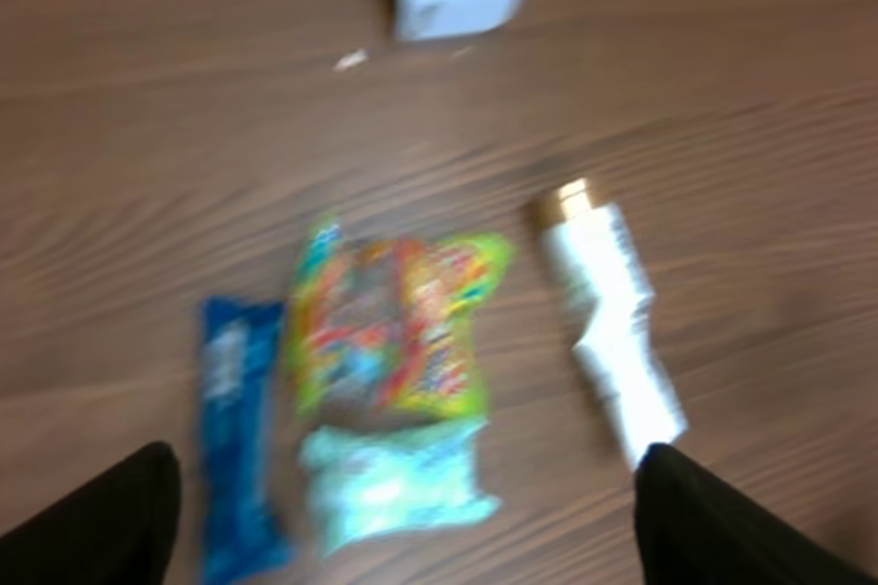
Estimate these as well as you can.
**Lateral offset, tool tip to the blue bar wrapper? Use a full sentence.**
Relative to the jaws, the side-to-side position of the blue bar wrapper is 97 millimetres left.

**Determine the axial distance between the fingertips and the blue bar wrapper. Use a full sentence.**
Depth-wise, along the approach, the blue bar wrapper lies in front of the fingers by 171 millimetres.

